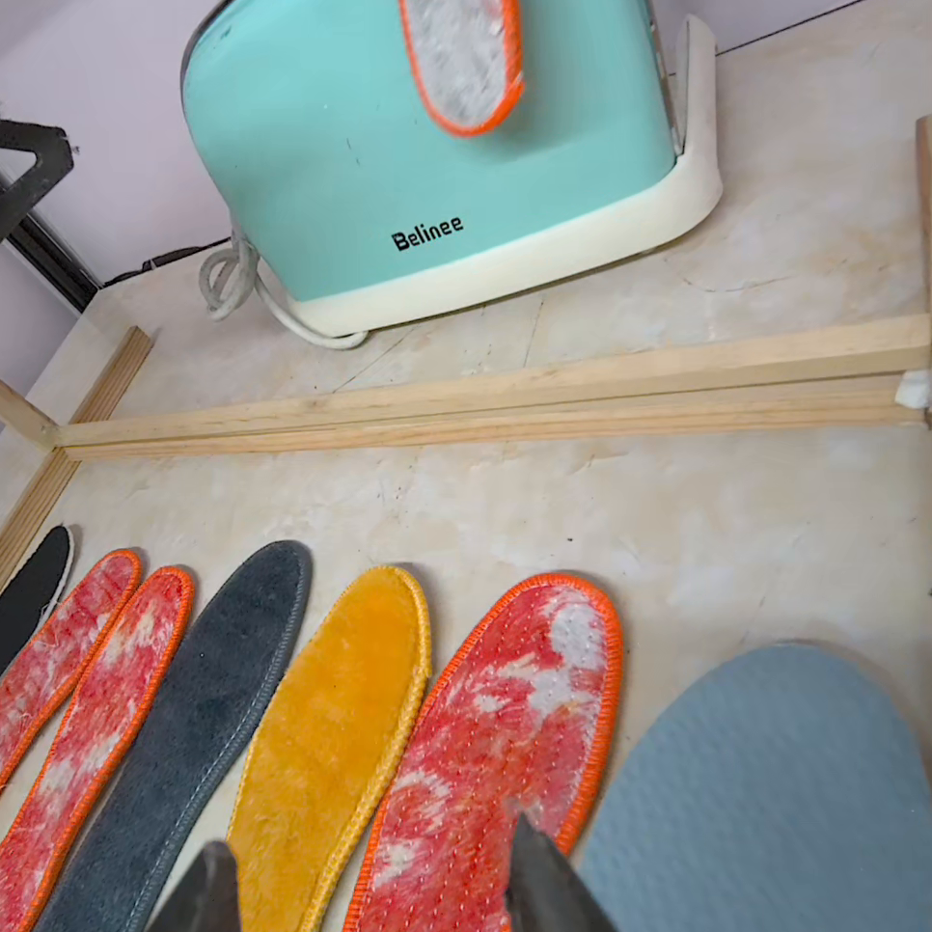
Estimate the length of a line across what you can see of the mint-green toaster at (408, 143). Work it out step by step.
Actual span: about 27.8 cm
Edges: (195, 143), (714, 143)
Apparent span = 714 - 195 = 519 px
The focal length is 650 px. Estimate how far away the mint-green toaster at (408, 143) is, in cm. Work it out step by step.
Distance from the camera = focal length * actual span / apparent span = 650 * 27.8 / 519 = 34.8 cm
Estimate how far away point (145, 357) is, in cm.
63.5
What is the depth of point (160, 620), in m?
0.388
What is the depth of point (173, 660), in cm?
36.6
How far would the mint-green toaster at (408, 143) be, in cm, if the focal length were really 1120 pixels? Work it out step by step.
Distance from the camera = focal length * actual span / apparent span = 1120 * 27.8 / 519 = 60.0 cm
